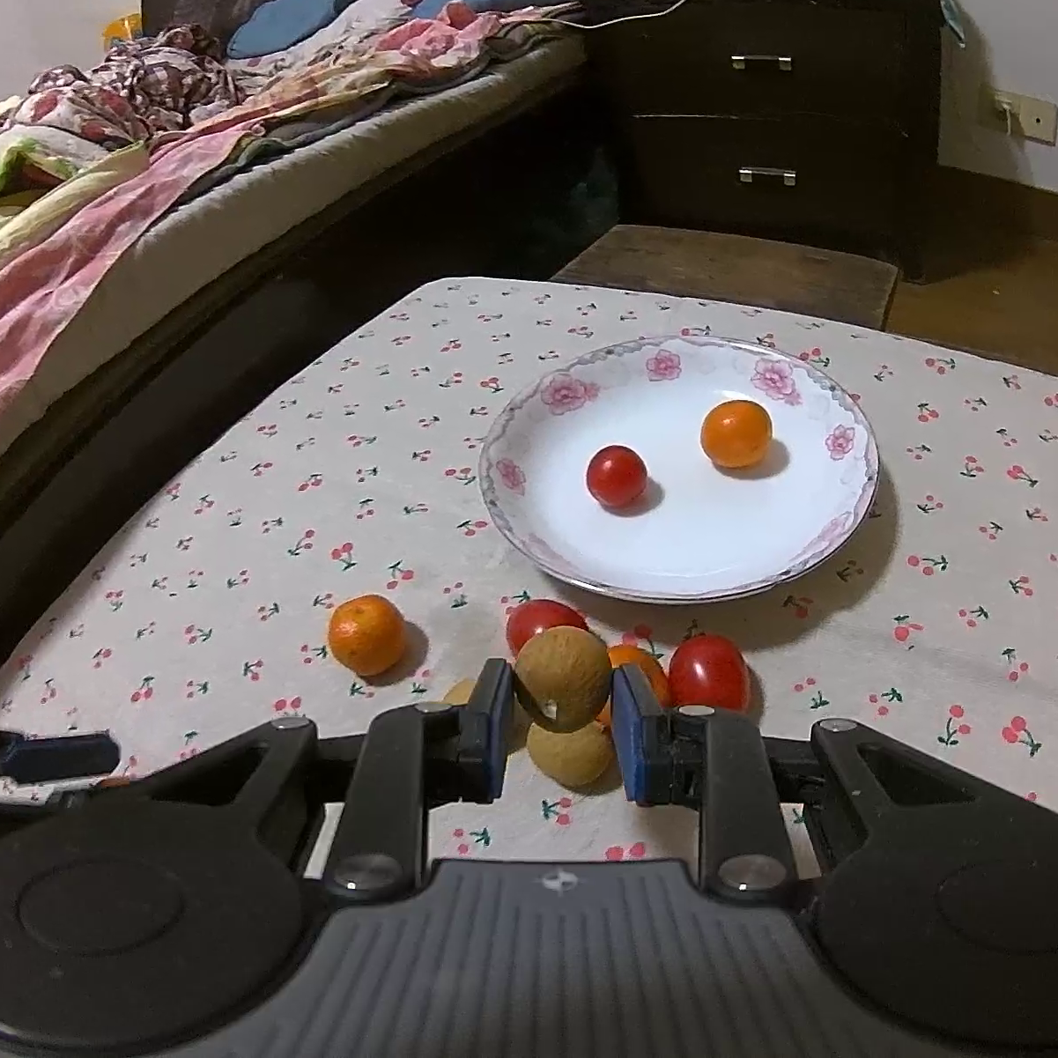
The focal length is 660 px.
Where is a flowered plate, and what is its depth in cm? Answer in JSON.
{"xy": [847, 477], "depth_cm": 28.1}
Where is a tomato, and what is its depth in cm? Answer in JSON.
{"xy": [617, 477], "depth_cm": 30.3}
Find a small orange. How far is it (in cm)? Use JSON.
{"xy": [736, 433], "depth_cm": 30.5}
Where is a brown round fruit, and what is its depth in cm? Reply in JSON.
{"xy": [561, 677], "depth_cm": 14.0}
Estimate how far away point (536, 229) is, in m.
0.888
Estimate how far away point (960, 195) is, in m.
1.093
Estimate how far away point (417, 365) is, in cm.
45.5
